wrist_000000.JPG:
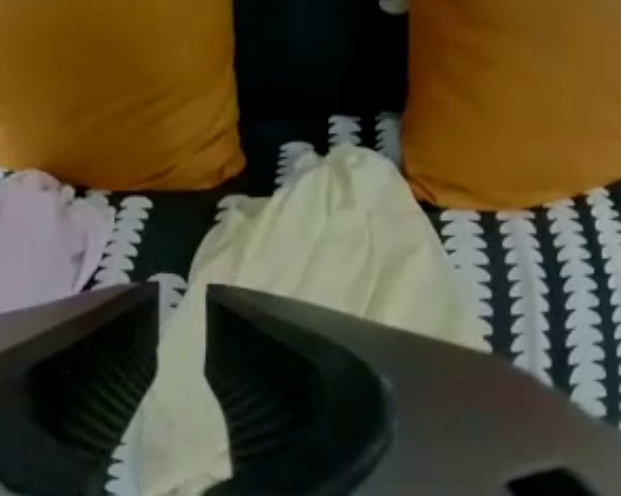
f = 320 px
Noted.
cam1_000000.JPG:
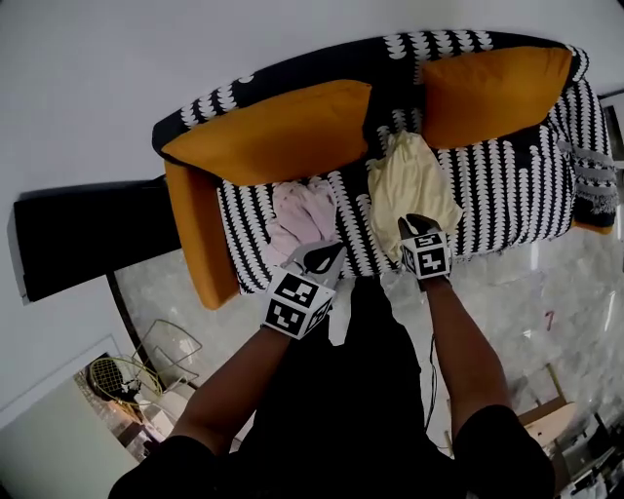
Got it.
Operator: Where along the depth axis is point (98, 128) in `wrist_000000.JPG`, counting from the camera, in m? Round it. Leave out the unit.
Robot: 0.29
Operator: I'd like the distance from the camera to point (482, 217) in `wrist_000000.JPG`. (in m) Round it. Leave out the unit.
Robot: 0.38
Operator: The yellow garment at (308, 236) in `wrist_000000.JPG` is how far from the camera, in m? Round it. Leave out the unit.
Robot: 0.33
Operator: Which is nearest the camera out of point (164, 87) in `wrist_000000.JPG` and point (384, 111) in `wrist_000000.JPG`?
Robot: point (164, 87) in `wrist_000000.JPG`
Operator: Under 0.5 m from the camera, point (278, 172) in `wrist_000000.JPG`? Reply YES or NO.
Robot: YES
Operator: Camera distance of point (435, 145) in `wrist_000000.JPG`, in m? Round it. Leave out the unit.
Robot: 0.34
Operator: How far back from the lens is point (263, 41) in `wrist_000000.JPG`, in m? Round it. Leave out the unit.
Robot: 0.36
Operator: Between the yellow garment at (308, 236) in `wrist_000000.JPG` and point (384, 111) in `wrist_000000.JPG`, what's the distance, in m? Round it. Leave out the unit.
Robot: 0.25
